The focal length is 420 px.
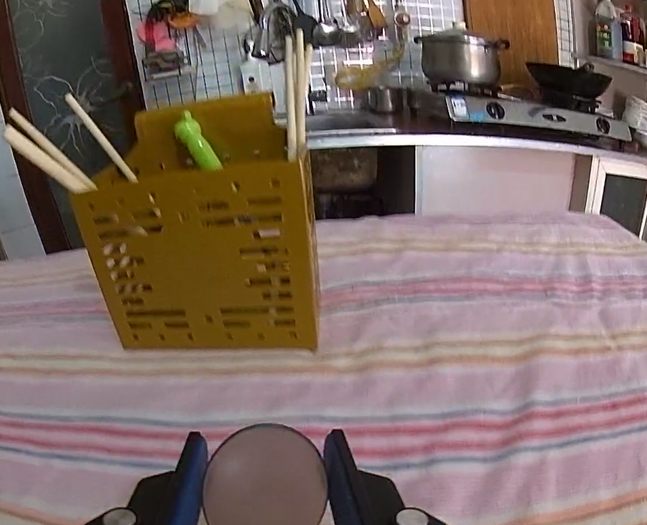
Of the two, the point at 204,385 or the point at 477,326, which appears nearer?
the point at 204,385

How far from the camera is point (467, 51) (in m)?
1.031

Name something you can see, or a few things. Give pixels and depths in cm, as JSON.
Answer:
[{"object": "mustard-yellow slotted utensil holder", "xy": [204, 260], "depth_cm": 25.2}, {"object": "table", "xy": [532, 362], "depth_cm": 24.7}, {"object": "brown spoon", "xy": [265, 490], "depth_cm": 9.9}, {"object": "green utensil", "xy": [197, 141], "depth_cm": 27.3}, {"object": "dark door", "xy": [59, 57], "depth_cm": 125.2}, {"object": "pot", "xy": [461, 57], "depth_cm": 104.4}]

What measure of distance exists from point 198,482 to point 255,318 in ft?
0.593

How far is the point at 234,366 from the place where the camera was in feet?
0.862

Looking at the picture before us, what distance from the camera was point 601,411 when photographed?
20.2 cm

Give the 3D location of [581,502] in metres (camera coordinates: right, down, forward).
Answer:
(0.135, 0.109, 0.154)

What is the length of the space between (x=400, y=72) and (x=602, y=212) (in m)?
0.828

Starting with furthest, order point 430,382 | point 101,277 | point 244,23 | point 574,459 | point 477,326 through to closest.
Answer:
point 244,23 → point 477,326 → point 101,277 → point 430,382 → point 574,459

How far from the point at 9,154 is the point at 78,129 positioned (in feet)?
1.180

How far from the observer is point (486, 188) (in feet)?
3.581

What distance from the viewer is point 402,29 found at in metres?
1.313

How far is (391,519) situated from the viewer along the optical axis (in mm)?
73

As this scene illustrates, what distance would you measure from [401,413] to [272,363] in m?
0.093

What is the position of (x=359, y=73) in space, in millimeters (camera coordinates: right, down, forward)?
(143, -673, 1373)

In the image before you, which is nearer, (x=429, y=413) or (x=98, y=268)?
(x=429, y=413)

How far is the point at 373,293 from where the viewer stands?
1.081ft

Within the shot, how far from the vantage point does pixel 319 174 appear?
42.29 inches
